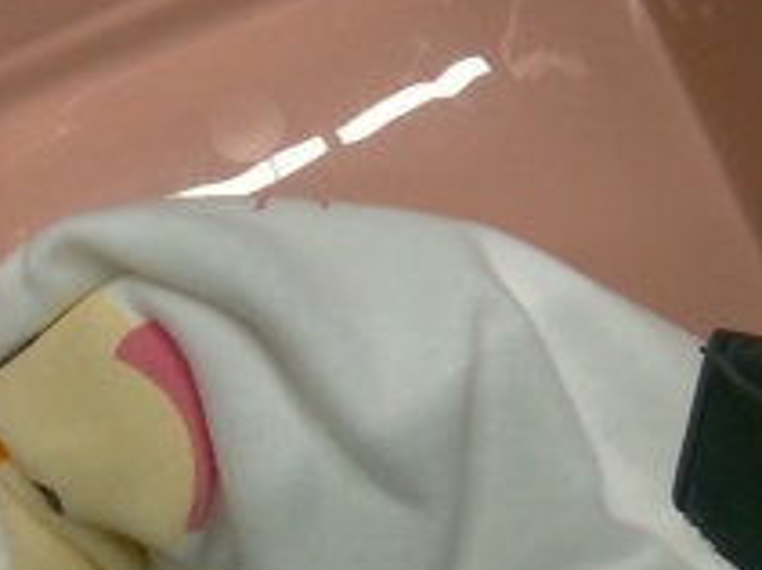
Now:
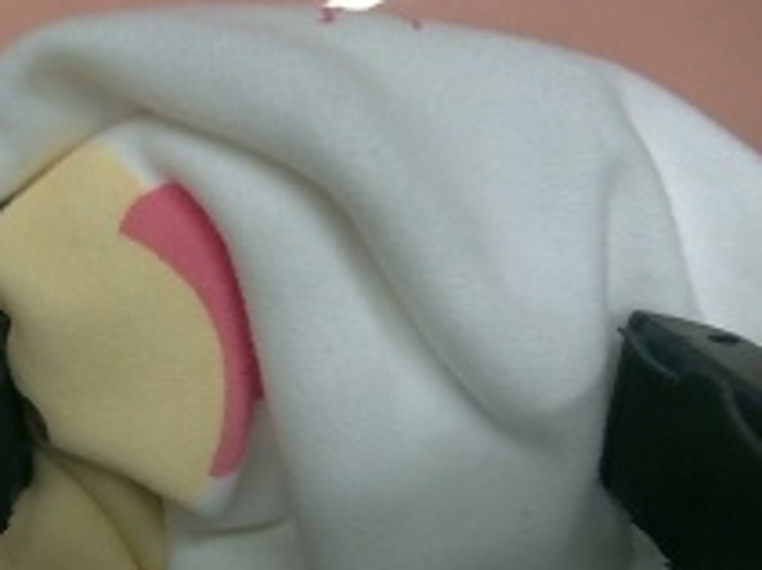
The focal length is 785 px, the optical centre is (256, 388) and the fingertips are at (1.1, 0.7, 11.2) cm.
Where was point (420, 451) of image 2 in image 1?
[330, 510]
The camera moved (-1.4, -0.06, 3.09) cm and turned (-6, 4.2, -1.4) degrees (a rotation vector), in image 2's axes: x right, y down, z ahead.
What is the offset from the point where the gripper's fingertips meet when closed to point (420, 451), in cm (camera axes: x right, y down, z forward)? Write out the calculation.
Match in image 1: (330, 510)
Lens distortion: small
Corrected for the turn = (330, 510) rotated by (6, -4.2, 1.4) degrees = (270, 428)
Parallax in x = 270 - 420 = -150 px
Pixels from centre = 270 - 256 = 14 px
Depth = (focal length * move right - pixels from centre * move ahead) / parallax = (785 * (-1.4) - 14 * 3.09) / (-150) = (-1099 - 43.26) / (-150) = -1142.26 / (-150) = 7.6 cm
Right of the camera = (x - centre x) * depth / focal length = (420 - 256) * 7.6 / 785 = 1.6 cm
Down from the camera = (y - centre y) * depth / focal length = (451 - 388) * 7.6 / 785 = 0.6 cm
Offset = (right, down, depth) - fingertips = (1.6, 0.6, 7.6) - (1.1, 0.7, 11.2) = (0.5, -0.1, -3.6) cm
Between the fingers? maybe
